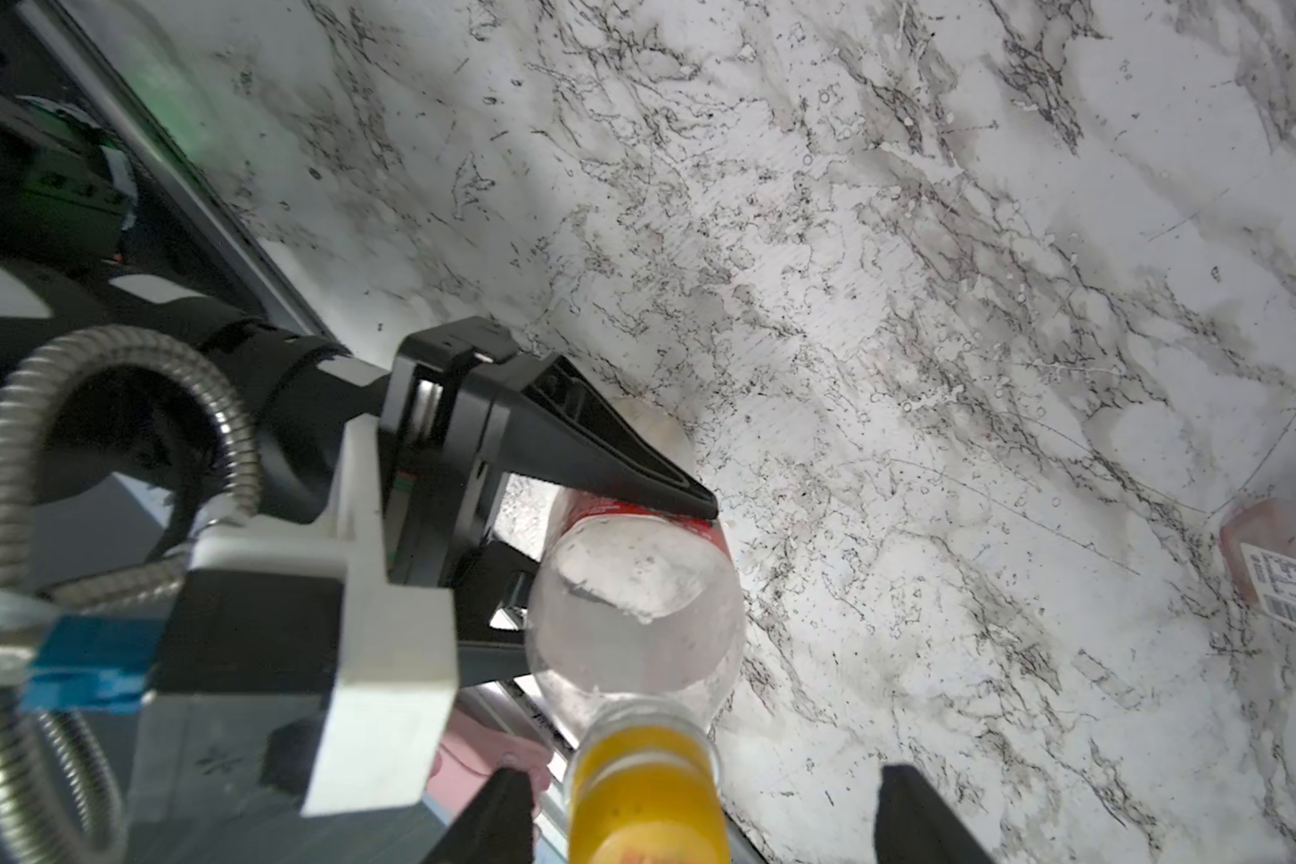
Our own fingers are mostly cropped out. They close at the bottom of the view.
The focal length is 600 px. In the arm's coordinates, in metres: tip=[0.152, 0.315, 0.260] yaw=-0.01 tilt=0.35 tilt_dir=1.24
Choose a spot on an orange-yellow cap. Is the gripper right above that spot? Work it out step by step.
Orange-yellow cap: at (649, 842)
Going straight down, the gripper lands at: (710, 767)
Offset right in the image ≈ -0.011 m
Offset up in the image ≈ -0.007 m
Image right, in the arm's axes = (cos(yaw), sin(yaw)) = (cos(-0.01), sin(-0.01)) = (1.000, -0.010)
Image up, in the arm's axes = (-sin(yaw), cos(yaw)) = (0.010, 1.000)
Move = offset right × image right + offset up × image up = -0.011 × (1.000, -0.010) + (-0.007) × (0.010, 1.000) = (-0.011, -0.007) m
Goal = tip + move = (0.152, 0.315) + (-0.011, -0.007) = (0.141, 0.308) m
Length of the move = √((-0.011)² + (-0.007)²) = 0.013 m
Lined up (within 0.02 m)? 0.013 < 0.02, so yes
